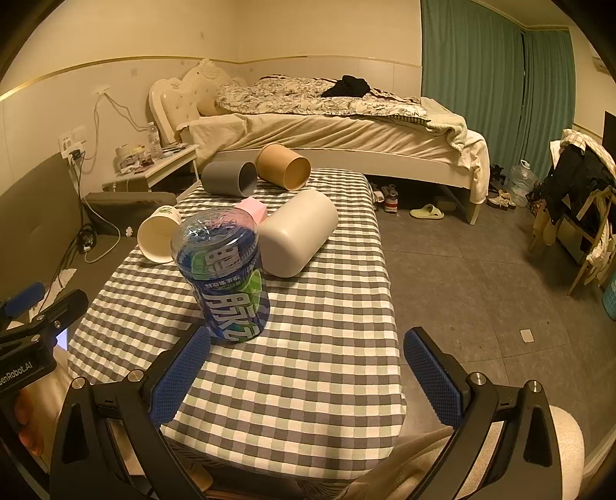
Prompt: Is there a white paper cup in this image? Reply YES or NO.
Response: YES

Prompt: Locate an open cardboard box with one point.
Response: not found

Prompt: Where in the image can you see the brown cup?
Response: (283, 166)

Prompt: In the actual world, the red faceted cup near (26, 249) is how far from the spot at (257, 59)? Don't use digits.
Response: no red faceted cup in view

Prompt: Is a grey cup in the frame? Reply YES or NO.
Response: YES

